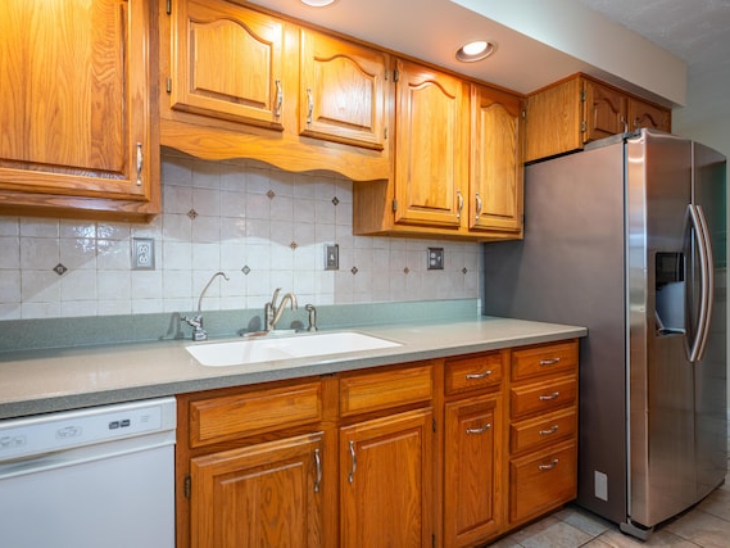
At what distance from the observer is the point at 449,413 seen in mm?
1557

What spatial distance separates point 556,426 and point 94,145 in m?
2.08

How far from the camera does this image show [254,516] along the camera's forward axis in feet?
3.86

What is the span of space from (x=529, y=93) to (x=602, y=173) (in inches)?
25.4

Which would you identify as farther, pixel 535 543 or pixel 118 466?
pixel 535 543

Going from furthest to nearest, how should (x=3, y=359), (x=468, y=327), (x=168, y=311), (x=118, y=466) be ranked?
(x=468, y=327), (x=168, y=311), (x=3, y=359), (x=118, y=466)

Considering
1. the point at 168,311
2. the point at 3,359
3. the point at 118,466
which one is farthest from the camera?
the point at 168,311

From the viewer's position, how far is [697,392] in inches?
75.3

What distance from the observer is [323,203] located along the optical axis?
197 centimetres

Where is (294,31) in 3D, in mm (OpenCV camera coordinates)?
(-260, -897, 1547)

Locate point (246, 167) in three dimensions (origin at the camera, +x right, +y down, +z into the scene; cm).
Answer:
(-50, -45, 177)

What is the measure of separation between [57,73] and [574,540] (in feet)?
8.22

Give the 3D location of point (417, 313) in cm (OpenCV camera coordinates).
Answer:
(29, 21, 224)

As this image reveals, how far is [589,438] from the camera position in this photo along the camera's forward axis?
76.0 inches

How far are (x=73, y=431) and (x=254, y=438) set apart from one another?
1.42ft

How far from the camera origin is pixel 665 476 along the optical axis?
1.78m

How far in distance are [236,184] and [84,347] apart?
0.82 m

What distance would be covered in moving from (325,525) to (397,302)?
3.72 feet

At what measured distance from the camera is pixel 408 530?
1.46 m

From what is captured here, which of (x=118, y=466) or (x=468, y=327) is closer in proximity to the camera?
(x=118, y=466)

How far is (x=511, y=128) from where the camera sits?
218cm

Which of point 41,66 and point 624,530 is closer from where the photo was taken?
point 41,66

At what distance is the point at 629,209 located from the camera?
1753mm
